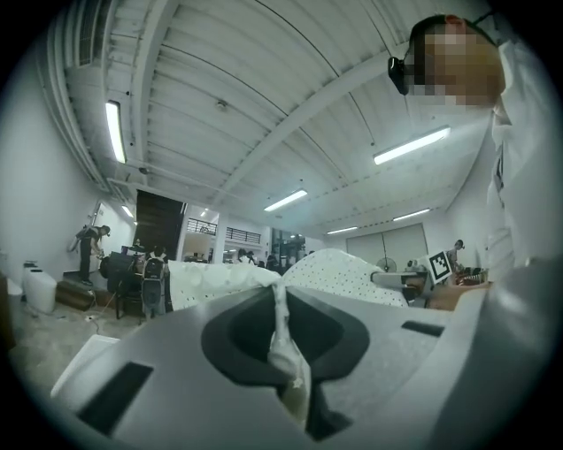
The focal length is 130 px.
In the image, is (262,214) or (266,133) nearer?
(266,133)

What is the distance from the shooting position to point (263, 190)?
2945 mm

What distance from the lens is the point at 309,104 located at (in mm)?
1067

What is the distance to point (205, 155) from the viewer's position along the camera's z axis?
6.090 feet

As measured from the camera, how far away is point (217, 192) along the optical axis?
296.3cm

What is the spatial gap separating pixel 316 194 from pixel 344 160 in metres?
1.156

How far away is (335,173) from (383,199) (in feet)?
6.564

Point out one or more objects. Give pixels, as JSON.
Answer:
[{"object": "mat", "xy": [283, 339]}]

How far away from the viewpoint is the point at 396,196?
2914 millimetres

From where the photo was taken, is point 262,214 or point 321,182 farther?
point 262,214

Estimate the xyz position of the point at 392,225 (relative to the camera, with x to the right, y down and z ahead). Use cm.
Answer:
(424.0, 7.4, 421.6)

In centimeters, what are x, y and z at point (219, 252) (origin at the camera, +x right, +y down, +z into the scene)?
(-155.8, 70.5, 318.5)

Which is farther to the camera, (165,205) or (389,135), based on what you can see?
(165,205)

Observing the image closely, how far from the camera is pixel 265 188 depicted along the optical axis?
2.880 m

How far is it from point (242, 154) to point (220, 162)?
0.444 metres

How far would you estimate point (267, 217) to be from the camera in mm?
4446

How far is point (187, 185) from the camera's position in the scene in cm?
261.2

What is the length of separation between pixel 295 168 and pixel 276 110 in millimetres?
1080
